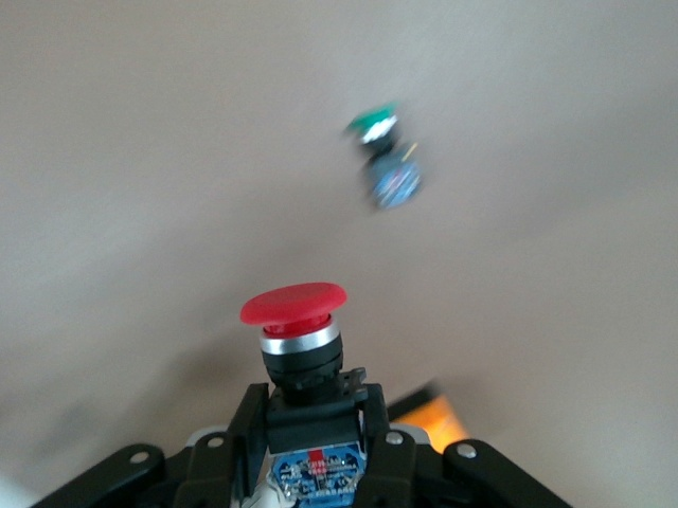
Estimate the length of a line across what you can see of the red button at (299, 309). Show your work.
Physical size ≈ 3.8 cm
Endpoints: (246, 322), (346, 298)
Size in pixels = √((346 - 246)² + (322 - 298)²) = 103 px
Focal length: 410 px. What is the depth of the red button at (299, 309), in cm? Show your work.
Depth = focal length · physical size / size in pixels = 410 · 3.8 / 103 = 15.1 cm
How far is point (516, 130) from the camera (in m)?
0.362
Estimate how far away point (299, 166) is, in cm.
37.0
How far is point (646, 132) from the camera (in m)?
0.362
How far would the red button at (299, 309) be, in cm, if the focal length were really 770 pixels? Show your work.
Depth = focal length · physical size / size in pixels = 770 · 3.8 / 103 = 28.4 cm
